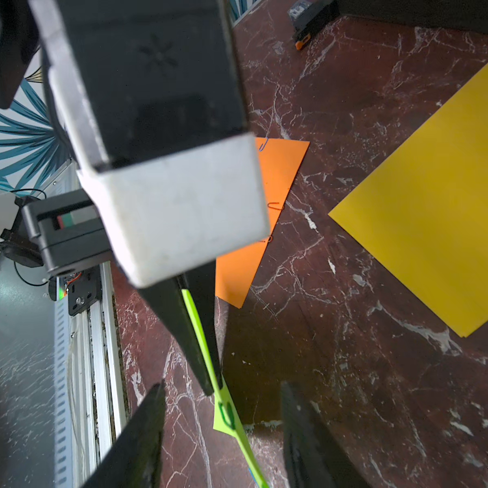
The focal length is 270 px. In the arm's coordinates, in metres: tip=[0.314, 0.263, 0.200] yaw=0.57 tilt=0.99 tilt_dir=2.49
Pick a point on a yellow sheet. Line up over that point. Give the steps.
Yellow sheet: at (480, 189)
Spot straight below the gripper: (318, 387)
Gap right in the picture ≈ 0.156 m
Gap up in the picture ≈ 0.146 m
Picture right, in the arm's axes = (cos(yaw), sin(yaw)) = (cos(0.57), sin(0.57)) = (0.842, 0.540)
Picture up, in the arm's axes = (-sin(yaw), cos(yaw)) = (-0.540, 0.842)
Move = gap right × picture right + gap up × picture up = 0.156 × (0.842, 0.540) + 0.146 × (-0.540, 0.842) = (0.053, 0.207) m
New position = tip + move = (0.314, 0.263) + (0.053, 0.207) = (0.367, 0.470) m
Distance to move = √(0.053² + 0.207²) = 0.214 m
Already lined up (within 0.02 m)? 0.214 ≥ 0.02, so no
